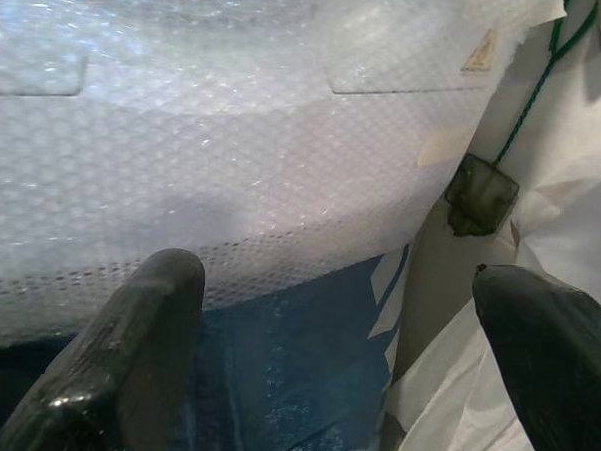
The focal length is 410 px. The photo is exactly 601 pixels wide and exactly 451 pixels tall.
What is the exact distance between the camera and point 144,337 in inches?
2.55

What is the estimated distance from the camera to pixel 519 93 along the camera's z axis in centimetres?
47.6

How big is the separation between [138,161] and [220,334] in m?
0.18

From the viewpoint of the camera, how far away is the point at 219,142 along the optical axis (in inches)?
9.16

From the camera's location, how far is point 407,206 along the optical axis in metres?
0.40

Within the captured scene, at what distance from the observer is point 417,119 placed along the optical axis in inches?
12.83

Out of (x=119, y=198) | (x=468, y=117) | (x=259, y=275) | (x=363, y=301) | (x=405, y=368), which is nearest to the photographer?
(x=119, y=198)

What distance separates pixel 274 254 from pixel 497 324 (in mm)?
240

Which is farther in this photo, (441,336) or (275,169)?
(441,336)

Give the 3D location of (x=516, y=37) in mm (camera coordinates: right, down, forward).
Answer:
(185, -161, 344)

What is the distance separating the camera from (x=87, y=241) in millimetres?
230

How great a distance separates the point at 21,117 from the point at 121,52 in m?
0.05

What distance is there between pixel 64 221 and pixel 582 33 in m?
0.50

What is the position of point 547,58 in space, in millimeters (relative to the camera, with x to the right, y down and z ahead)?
(273, -185, 445)

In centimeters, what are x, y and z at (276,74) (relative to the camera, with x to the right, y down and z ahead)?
(-1.4, -8.7, 23.3)

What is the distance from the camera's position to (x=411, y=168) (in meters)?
0.36

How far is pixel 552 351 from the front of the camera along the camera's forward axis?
0.07 m

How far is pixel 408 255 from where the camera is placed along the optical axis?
1.608 feet

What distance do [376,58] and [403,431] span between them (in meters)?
0.62

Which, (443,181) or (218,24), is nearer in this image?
(218,24)

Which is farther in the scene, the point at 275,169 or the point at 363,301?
the point at 363,301

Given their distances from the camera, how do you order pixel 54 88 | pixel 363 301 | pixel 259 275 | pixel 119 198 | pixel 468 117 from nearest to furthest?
pixel 54 88 < pixel 119 198 < pixel 259 275 < pixel 468 117 < pixel 363 301

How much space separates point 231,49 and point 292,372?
1.055 feet
